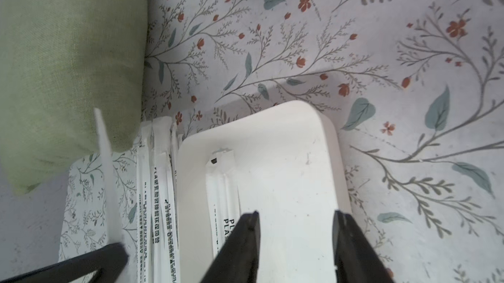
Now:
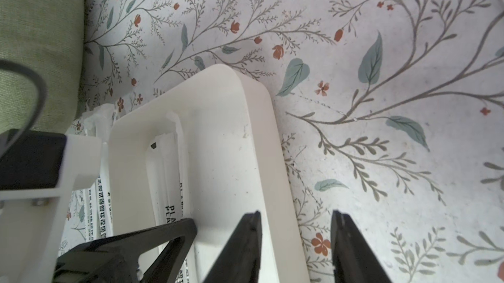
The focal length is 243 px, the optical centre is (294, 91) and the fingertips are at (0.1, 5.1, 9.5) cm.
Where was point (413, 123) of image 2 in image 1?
[479, 170]
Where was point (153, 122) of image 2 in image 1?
[219, 141]
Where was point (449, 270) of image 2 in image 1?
out of view
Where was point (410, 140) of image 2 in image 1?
[475, 186]
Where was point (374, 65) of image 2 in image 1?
[441, 114]
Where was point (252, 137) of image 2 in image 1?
[326, 166]
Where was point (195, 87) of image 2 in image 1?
[268, 116]
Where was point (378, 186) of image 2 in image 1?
[442, 224]
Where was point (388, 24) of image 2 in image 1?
[455, 78]
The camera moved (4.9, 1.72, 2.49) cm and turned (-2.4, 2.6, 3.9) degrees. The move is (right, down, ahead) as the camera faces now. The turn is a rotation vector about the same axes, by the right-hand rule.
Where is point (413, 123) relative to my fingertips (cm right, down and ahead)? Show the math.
In image 1: (479, 170)
Lens distortion: small
Without the rotation = (479, 170) rotated by (2.4, -2.6, -3.9) degrees = (465, 145)
Disparity in x = 465 - 413 = 52 px
Pixels from centre = 465 - 294 = 171 px
Depth = (focal length * move right - pixels from centre * move ahead) / disparity = (243 * 4.9 - 171 * 2.49) / 52 = (1190.7 - 425.79) / 52 = 764.91 / 52 = 14.7 cm
Right of the camera = (x - centre x) * depth / focal length = (413 - 294) * 14.7 / 243 = 7.2 cm
Down from the camera = (y - centre y) * depth / focal length = (123 - 91) * 14.7 / 243 = 1.9 cm
Offset = (right, down, depth) - fingertips = (7.2, 1.9, 14.7) - (0.1, 5.1, 9.5) = (7.1, -3.2, 5.2) cm
Between the fingers? no
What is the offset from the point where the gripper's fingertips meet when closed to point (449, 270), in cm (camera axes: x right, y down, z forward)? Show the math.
In image 1: out of view, so can't triangulate
Depth by eye: about 13.5 cm
Right of the camera: about 8.6 cm
Down from the camera: about 9.3 cm
Offset = (right, down, depth) - fingertips = (8.6, 9.3, 13.5) - (0.1, 5.1, 9.5) = (8.5, 4.2, 4.0) cm
Between the fingers? no
